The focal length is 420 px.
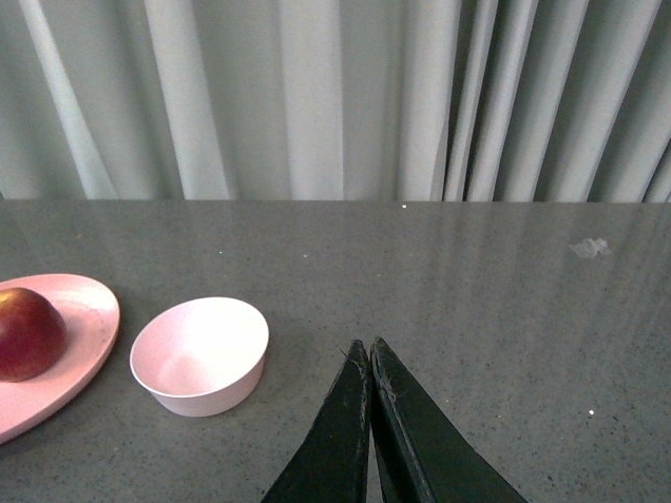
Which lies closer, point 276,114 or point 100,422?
point 100,422

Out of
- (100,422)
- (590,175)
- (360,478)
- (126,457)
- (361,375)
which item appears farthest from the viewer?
(590,175)

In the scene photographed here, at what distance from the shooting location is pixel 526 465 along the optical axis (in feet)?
1.05

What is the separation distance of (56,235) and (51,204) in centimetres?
13.6

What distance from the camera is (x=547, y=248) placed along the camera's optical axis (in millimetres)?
591

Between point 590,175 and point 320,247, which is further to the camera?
point 590,175

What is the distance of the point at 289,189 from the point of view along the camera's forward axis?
733mm

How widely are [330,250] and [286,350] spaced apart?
199 millimetres

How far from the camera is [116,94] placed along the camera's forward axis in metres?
0.64

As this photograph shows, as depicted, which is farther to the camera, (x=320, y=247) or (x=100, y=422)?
(x=320, y=247)

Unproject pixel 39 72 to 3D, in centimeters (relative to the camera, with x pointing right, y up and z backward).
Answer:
(-44.6, 27.0, -62.9)

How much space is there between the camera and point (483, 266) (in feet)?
1.81

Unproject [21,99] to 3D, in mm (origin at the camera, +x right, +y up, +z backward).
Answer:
(-506, 245, -673)

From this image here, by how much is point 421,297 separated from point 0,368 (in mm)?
419

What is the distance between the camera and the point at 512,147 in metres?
0.65

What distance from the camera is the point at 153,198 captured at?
29.62 inches

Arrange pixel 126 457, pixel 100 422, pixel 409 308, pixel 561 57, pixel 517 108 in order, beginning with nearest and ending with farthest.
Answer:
pixel 126 457 → pixel 100 422 → pixel 409 308 → pixel 561 57 → pixel 517 108

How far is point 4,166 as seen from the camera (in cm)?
71.8

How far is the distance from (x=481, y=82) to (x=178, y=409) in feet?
1.80

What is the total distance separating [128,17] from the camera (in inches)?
23.56

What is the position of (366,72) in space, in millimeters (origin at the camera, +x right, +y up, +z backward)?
(45, 258, -606)

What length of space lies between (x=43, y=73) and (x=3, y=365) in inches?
18.61

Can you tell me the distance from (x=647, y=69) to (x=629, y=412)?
1.612 ft
